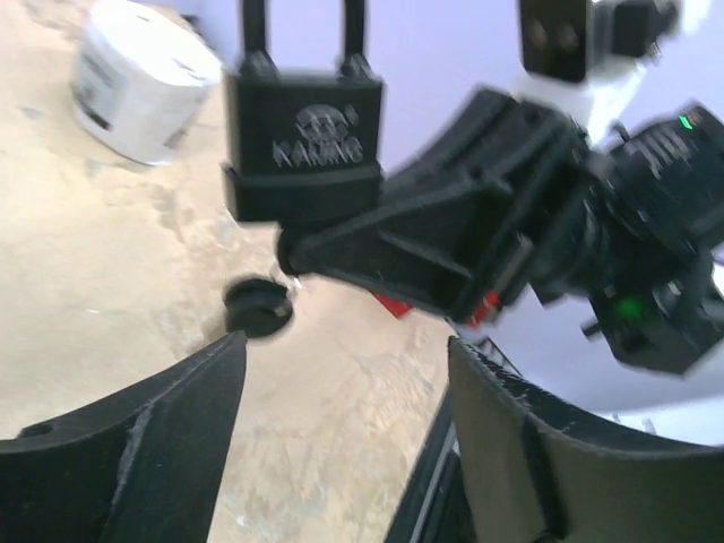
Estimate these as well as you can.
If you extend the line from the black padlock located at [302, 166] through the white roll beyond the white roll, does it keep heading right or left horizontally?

Left

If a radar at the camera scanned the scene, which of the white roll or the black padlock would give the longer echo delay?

The white roll

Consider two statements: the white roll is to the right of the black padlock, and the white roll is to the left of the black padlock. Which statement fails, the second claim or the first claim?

The first claim

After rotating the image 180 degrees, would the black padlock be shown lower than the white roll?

No

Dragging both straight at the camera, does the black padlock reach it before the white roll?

Yes

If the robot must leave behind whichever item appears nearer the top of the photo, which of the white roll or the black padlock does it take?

The black padlock

